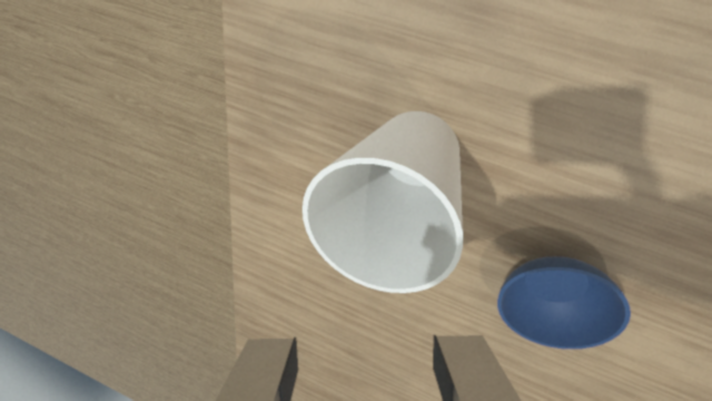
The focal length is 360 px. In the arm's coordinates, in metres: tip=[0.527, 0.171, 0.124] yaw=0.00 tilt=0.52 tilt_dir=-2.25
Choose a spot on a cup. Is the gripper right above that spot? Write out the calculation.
Cup: at (392, 206)
Going straight down, the gripper lands at: (431, 176)
Error right in the image ≈ -0.033 m
Error up in the image ≈ -0.064 m
Image right, in the arm's axes = (cos(yaw), sin(yaw)) = (cos(0.00), sin(0.00)) = (1.000, 0.000)
Image up, in the arm's axes = (-sin(yaw), cos(yaw)) = (0.000, 1.000)
Move = error right × image right + error up × image up = -0.033 × (1.000, 0.000) + (-0.064) × (0.000, 1.000) = (-0.033, -0.064) m
Target = tip + move = (0.527, 0.171) + (-0.033, -0.064) = (0.494, 0.107) m
Length of the move = √((-0.033)² + (-0.064)²) = 0.072 m
Lined up (within 0.02 m)? 0.072 ≥ 0.02, so no
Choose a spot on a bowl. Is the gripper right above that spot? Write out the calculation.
Bowl: at (563, 304)
Going straight down, the gripper lands at: (431, 176)
Error right in the image ≈ 0.110 m
Error up in the image ≈ -0.152 m
Image right, in the arm's axes = (cos(yaw), sin(yaw)) = (cos(0.00), sin(0.00)) = (1.000, 0.000)
Image up, in the arm's axes = (-sin(yaw), cos(yaw)) = (0.000, 1.000)
Move = error right × image right + error up × image up = 0.110 × (1.000, 0.000) + (-0.152) × (0.000, 1.000) = (0.110, -0.152) m
Target = tip + move = (0.527, 0.171) + (0.110, -0.152) = (0.637, 0.019) m
Length of the move = √(0.110² + (-0.152)²) = 0.188 m
Lined up (within 0.02 m)? 0.188 ≥ 0.02, so no
